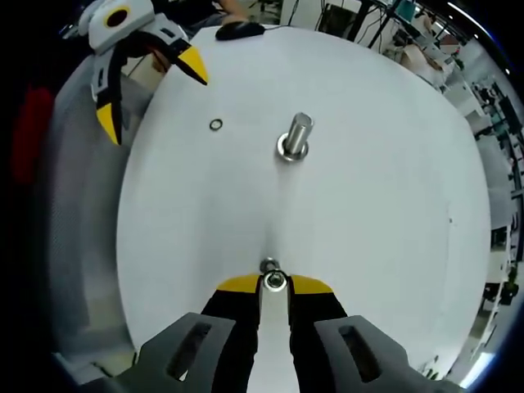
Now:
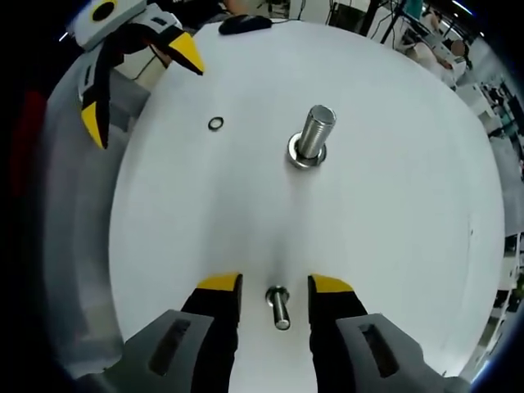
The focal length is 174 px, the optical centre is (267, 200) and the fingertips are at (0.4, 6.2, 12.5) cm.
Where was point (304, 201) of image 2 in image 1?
[289, 189]
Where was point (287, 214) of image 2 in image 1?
[275, 201]
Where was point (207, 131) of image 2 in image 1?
[208, 131]
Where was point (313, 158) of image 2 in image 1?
[298, 153]
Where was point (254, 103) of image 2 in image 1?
[248, 106]
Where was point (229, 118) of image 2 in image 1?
[227, 119]
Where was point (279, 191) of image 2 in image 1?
[269, 181]
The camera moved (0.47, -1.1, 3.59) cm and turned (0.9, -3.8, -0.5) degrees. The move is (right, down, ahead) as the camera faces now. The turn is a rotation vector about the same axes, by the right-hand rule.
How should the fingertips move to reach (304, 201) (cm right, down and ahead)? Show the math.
Match in image 1: (289, 189)
Lens distortion: small
With the camera's turn undone = (289, 189) rotated by (-0.9, 3.8, 0.5) degrees = (301, 192)
Parallax in y = 192 − 201 = -9 px, too small to triangulate
Depth ≈ 15.8 cm
Right of the camera = (x − centre x) × depth / focal length = (304 − 267) × 15.8 / 174 = 3.4 cm
Down from the camera = (y − centre y) × depth / focal length = (201 − 200) × 15.8 / 174 = 0.1 cm
From the fingertips = (right, down, depth) − fingertips = (3.4, 0.1, 15.8) − (0.4, 6.2, 12.5) = (3.0, -6.1, 3.3) cm
Between the fingers? no
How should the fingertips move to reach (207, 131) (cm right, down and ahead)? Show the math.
Match in image 1: (208, 131)
Lens distortion: small
With the camera's turn undone = (208, 131) rotated by (-0.9, 3.8, 0.5) degrees = (221, 135)
Parallax in x = 221 − 207 = 14 px
Pixels from centre = 221 − 267 = -46 px
Depth = (focal length × move right − pixels from centre × move ahead) / parallax = (174 × 0.47 − (-46) × 3.59) / 14 = (81.78 − (-165.14)) / 14 = 246.92 / 14 = 17.6 cm
Right of the camera ≈ -6.7 cm
Down from the camera ≈ -7.7 cm
From the fingertips = (right, down, depth) − fingertips = (-6.7, -7.7, 17.6) − (0.4, 6.2, 12.5) = (-7.1, -13.9, 5.1) cm
Between the fingers? no
